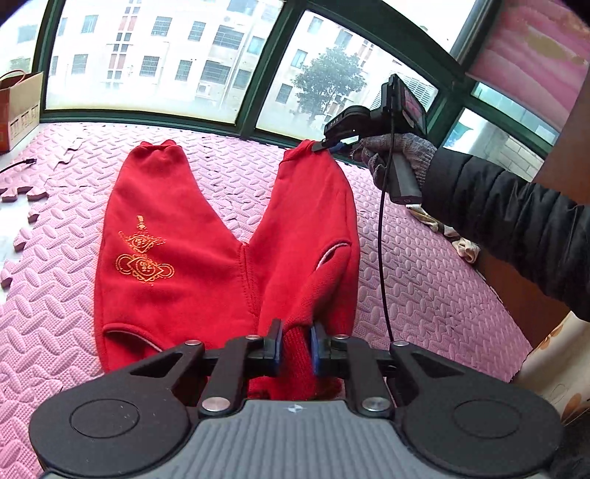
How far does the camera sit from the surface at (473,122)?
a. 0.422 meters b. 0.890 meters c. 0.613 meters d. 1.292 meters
b
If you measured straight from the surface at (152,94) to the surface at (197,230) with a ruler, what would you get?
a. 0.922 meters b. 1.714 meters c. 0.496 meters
c
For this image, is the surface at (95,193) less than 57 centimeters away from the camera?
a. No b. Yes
b
